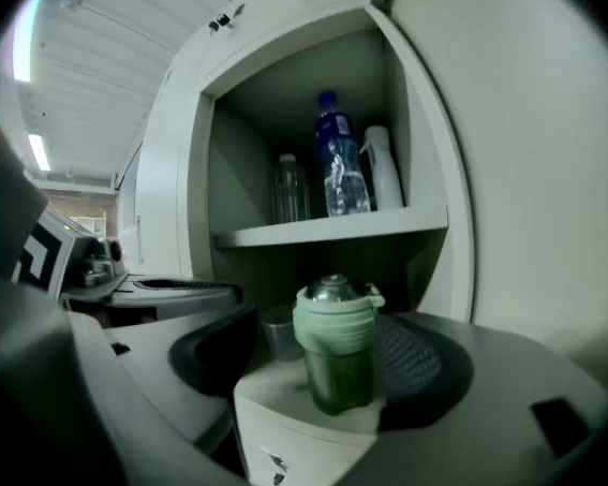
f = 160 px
(1) How far is the spot at pixel (288, 268) from me, looking through this camera? [meters]
Solution: Looking through the camera, the spot at pixel (288, 268) is about 0.400 metres away.
(2) How far away does the spot at pixel (267, 197) sit from the point where this was shot? [meters]
Solution: The camera's distance to the spot at pixel (267, 197) comes out to 0.343 metres.
(3) How do the blue cap and the spot at pixel (393, 90) compare, which is closer to the camera?
Solution: The nearer to the camera, of the blue cap and the spot at pixel (393, 90), is the spot at pixel (393, 90).
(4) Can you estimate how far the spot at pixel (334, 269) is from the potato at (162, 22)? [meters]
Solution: There isn't a potato in this view.
(5) Where in the image do you see a white bottle, and how far from the camera (in meters)?
Solution: (383, 170), 0.274 metres
